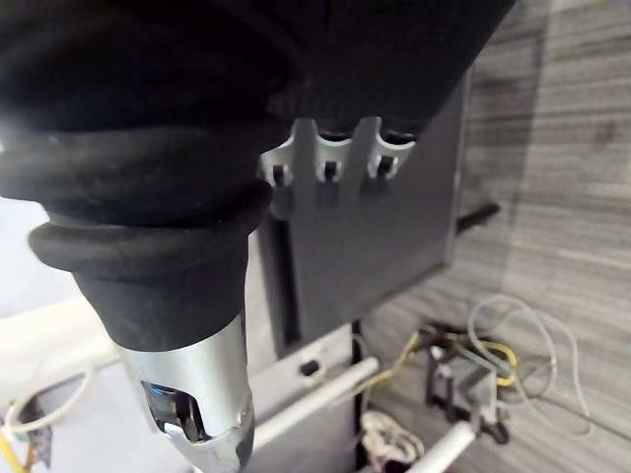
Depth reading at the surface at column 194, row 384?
8.2 centimetres
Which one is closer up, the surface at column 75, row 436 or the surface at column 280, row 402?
the surface at column 75, row 436
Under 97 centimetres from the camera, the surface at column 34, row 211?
yes
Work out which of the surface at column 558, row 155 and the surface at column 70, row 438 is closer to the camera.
the surface at column 558, row 155
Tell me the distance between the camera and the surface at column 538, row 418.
69.6 centimetres
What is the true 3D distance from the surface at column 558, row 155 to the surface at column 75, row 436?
112.9 centimetres
